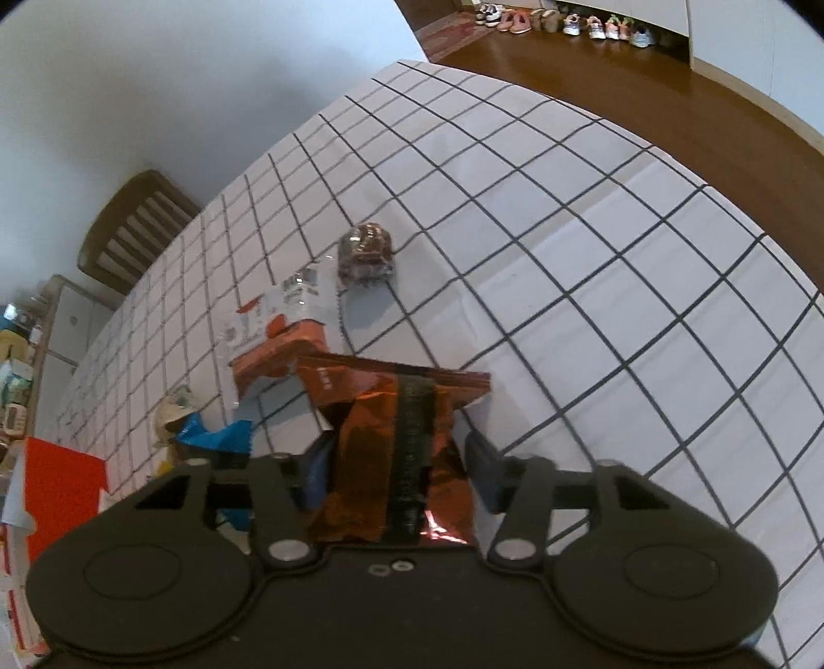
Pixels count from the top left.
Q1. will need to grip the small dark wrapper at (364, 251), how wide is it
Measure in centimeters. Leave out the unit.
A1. 3.2

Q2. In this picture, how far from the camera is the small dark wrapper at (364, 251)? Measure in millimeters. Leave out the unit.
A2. 214

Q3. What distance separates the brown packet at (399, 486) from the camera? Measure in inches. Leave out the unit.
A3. 4.5

